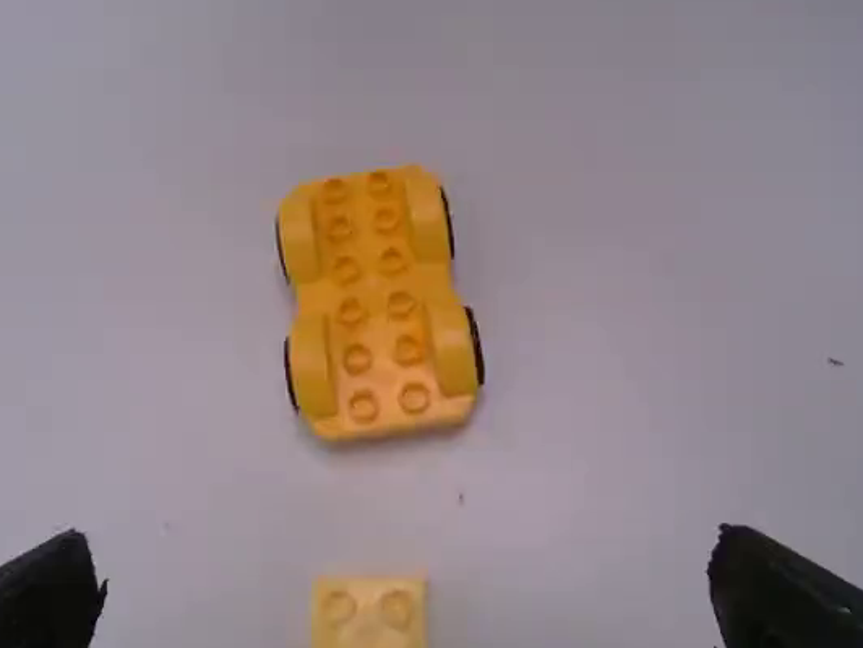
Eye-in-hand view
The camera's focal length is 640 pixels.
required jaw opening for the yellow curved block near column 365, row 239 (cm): 5.1
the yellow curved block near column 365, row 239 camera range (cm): 21.8
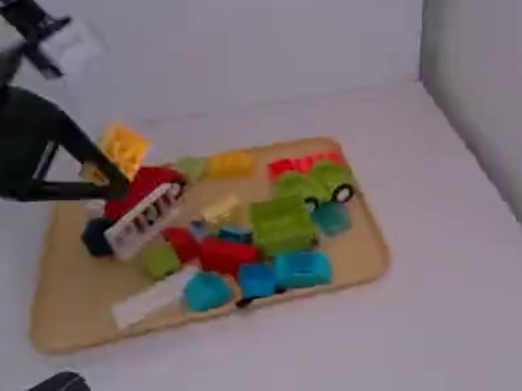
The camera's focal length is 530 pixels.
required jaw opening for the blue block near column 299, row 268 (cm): 3.8
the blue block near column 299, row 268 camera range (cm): 55.0
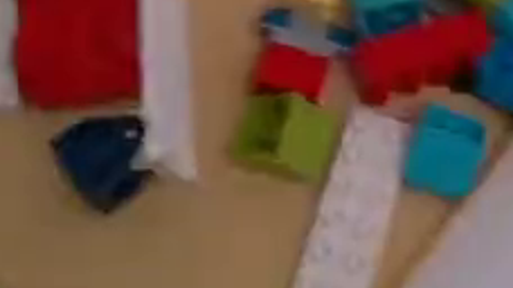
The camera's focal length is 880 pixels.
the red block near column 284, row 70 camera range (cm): 40.9
